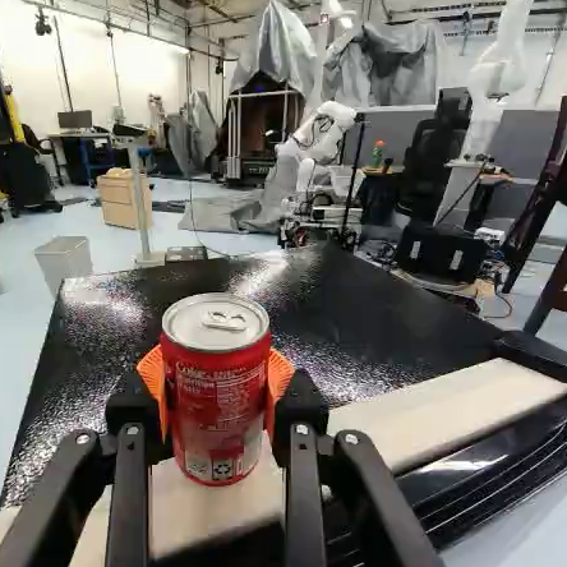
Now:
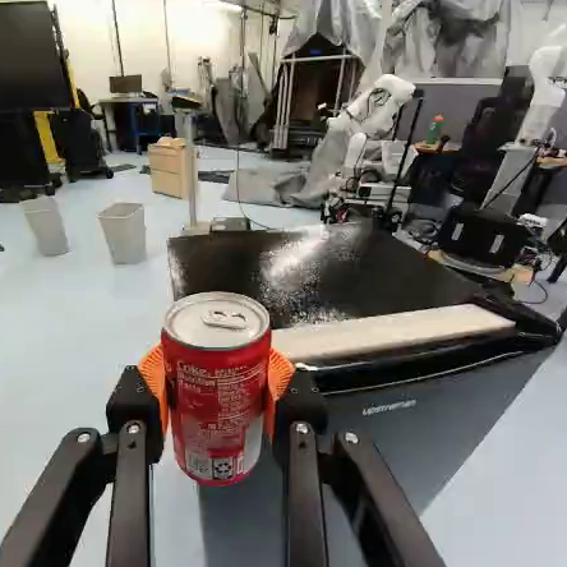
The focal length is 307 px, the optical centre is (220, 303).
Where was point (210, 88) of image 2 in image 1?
[162, 124]
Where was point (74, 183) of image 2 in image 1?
[18, 218]
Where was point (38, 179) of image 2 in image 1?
out of view
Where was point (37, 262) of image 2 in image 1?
out of view
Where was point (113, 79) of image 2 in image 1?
[61, 115]
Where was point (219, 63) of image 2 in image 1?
[169, 100]
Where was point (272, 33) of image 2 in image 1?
[219, 73]
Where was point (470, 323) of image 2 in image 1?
[513, 397]
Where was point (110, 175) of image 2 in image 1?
[59, 209]
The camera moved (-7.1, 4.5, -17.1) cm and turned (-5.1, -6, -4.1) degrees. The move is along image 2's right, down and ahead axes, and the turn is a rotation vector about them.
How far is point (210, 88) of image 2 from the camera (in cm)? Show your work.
Same point in image 1: (162, 124)
Lens distortion: small
With the camera's turn undone = (162, 124) rotated by (5.1, 6, 4.1) degrees = (207, 85)
Disparity in x = 207 - 210 = -3 px, too small to triangulate
Estimated depth ≈ 763.0 cm
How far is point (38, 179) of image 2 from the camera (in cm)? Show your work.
Same point in image 1: out of view, so can't triangulate
Estimated depth ≈ 377.9 cm
